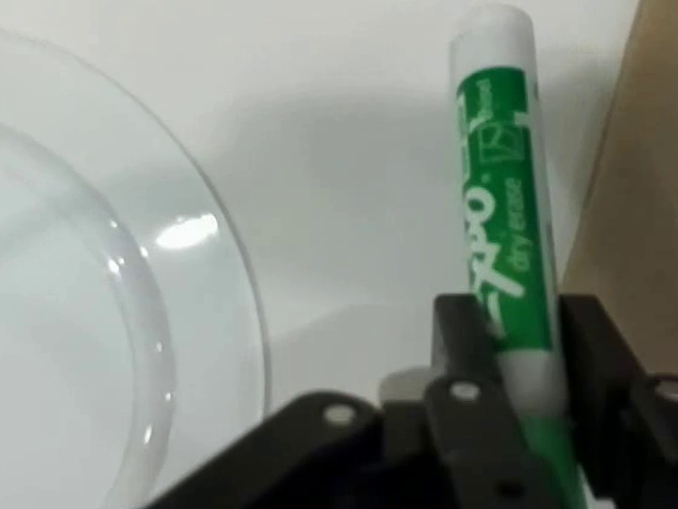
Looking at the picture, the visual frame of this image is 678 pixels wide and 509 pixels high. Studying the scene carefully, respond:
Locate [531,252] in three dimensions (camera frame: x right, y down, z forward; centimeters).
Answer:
(3.6, 0.0, 16.3)

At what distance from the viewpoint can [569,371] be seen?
0.153 meters

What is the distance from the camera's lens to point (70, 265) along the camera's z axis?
0.767 ft

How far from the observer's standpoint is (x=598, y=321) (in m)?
0.153

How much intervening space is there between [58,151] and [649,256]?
0.153 m

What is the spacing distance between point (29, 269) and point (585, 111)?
0.149 meters

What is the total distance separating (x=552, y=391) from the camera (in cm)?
15.3

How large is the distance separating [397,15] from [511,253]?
8.1 centimetres

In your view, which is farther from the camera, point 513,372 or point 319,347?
point 319,347

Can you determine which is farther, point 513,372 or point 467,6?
point 467,6

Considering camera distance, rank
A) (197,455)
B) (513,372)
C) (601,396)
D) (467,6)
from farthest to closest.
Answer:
(197,455), (467,6), (513,372), (601,396)

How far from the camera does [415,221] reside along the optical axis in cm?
22.3

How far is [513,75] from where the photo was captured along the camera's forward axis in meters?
0.175

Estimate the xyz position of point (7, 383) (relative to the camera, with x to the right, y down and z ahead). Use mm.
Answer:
(-90, 35, 240)

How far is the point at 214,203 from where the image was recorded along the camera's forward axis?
22.8 cm

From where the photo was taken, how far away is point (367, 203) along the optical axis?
0.224 metres

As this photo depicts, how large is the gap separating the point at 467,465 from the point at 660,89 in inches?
5.51

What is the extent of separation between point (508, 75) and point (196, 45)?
87 millimetres

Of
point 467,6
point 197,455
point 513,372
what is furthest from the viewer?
point 197,455

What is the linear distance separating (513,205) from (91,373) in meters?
0.129

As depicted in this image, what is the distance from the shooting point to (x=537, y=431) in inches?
5.91

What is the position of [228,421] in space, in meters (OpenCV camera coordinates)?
(-0.029, 0.045, 0.235)

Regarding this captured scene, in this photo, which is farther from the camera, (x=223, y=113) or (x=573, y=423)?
(x=223, y=113)
